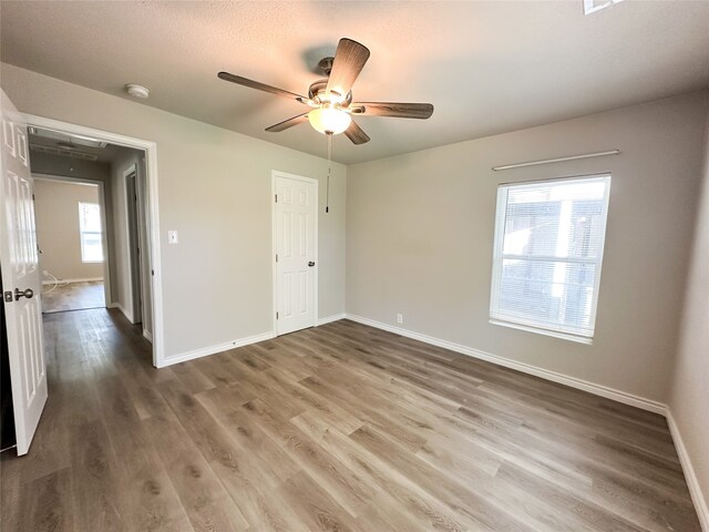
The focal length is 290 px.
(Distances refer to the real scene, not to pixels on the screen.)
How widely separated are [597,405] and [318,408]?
237 cm

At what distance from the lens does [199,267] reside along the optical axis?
312 centimetres

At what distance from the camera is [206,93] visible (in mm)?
2350

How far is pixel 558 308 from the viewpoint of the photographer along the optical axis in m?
2.82

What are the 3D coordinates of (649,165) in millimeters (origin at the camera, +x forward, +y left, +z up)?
(2311, -2383, 809)

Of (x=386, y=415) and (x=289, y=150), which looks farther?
(x=289, y=150)

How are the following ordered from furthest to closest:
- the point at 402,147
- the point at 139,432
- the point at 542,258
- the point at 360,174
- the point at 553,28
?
1. the point at 360,174
2. the point at 402,147
3. the point at 542,258
4. the point at 139,432
5. the point at 553,28

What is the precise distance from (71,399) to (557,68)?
4364 millimetres

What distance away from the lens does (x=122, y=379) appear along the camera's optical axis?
8.75 ft

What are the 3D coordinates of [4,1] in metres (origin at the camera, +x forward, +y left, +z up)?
(1.41, 1.72, 1.30)

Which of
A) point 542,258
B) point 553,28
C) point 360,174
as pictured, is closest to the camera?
point 553,28

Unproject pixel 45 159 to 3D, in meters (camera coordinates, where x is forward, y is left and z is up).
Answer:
(4.41, 4.75, 1.65)

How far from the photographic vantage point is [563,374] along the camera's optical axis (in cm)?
278

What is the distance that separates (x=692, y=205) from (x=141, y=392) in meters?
4.66

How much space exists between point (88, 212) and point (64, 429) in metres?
8.00

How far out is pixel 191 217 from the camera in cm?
301

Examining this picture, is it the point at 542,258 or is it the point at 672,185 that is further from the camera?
the point at 542,258

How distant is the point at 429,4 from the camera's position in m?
1.39

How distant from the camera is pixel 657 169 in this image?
89.8 inches

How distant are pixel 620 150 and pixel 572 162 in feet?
1.08

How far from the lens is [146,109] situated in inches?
104

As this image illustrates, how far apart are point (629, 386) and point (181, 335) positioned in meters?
4.25

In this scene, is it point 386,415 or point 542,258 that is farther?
point 542,258
